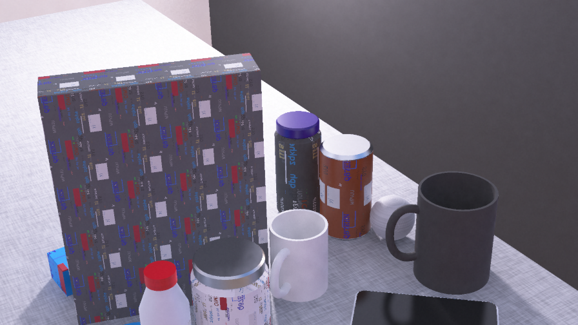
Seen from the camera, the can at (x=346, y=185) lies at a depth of 101.5 centimeters.
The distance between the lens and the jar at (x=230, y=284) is 77.4 centimeters.
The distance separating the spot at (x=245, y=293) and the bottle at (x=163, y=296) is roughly 7.6 centimeters.
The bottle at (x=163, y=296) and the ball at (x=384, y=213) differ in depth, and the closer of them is the bottle.
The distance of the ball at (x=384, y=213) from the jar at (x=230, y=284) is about 30.9 centimeters.
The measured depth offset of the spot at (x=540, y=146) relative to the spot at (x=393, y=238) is 25.8 centimeters.
